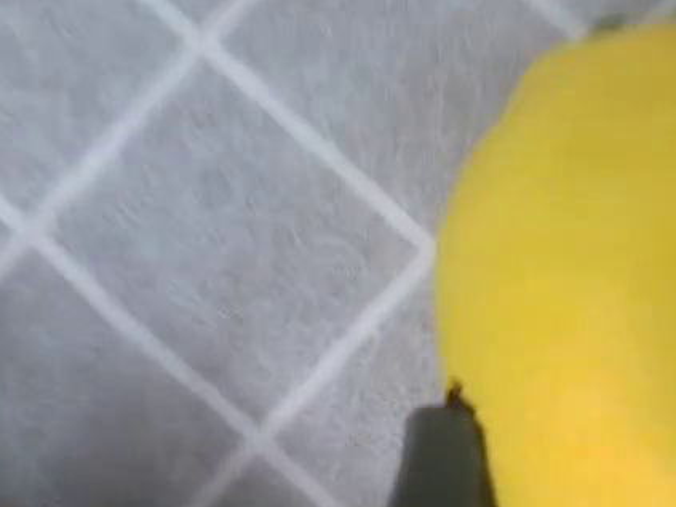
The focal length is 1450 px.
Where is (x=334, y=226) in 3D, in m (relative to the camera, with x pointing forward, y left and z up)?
(0.223, 0.000, 0.004)

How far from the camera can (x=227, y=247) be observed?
22.3cm

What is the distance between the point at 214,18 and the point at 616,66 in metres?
0.070

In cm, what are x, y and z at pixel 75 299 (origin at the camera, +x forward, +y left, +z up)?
(22.4, 4.0, -0.7)

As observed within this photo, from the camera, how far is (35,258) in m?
0.224

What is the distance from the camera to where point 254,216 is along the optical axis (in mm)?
223

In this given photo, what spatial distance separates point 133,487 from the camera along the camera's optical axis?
225 mm

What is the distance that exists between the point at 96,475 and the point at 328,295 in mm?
45

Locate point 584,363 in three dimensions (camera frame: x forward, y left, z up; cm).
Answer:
(16.5, -2.8, -1.2)

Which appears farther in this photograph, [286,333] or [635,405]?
[286,333]

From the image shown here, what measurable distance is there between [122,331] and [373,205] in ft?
0.142

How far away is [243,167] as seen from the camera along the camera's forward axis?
0.731 feet

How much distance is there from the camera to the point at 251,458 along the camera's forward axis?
0.735ft

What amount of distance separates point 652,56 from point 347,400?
0.246 ft

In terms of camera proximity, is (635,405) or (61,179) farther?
(61,179)

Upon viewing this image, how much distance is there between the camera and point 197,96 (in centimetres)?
22.3

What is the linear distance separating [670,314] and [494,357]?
0.023m

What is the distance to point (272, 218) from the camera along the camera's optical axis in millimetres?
223

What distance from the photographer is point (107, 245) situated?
22.4cm

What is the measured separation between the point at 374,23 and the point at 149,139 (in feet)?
0.129
